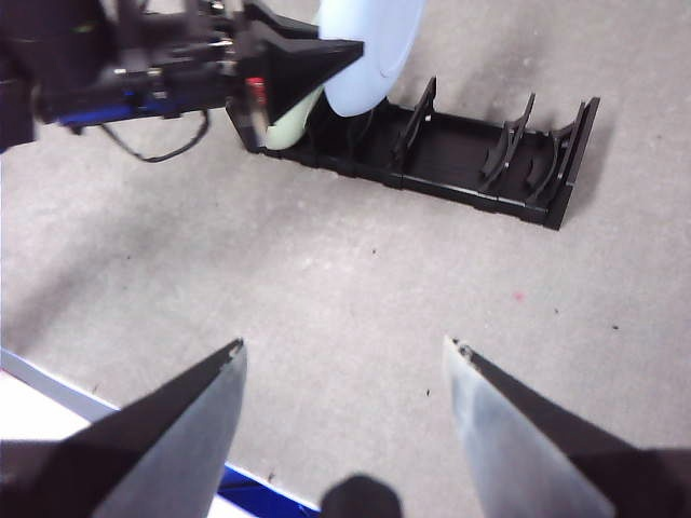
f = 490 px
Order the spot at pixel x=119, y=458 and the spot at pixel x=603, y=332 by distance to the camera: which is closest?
the spot at pixel x=119, y=458

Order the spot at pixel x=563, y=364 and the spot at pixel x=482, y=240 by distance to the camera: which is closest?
the spot at pixel x=563, y=364

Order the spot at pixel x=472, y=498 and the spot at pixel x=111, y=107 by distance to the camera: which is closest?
the spot at pixel x=111, y=107

